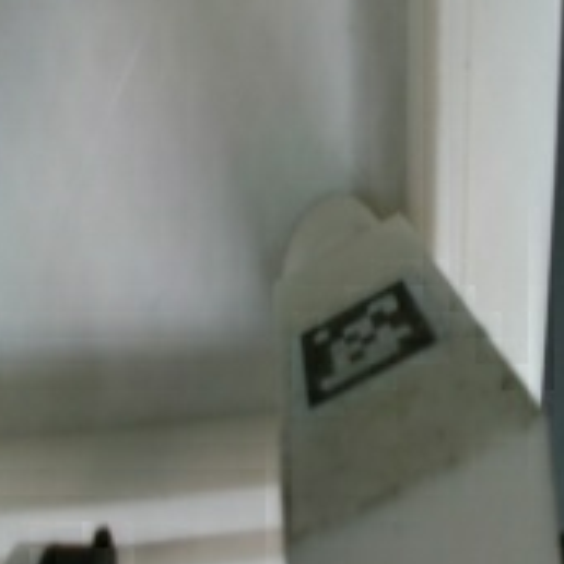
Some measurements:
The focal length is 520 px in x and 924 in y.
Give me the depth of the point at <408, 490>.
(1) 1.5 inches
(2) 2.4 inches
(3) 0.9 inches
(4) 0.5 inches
(2)

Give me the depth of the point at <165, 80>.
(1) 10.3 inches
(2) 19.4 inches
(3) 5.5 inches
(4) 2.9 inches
(3)

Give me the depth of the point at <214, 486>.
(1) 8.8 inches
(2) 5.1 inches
(2)

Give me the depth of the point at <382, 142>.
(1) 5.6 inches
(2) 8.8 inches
(1)

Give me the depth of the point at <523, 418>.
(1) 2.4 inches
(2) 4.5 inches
(1)

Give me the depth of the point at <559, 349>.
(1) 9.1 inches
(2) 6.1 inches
(2)

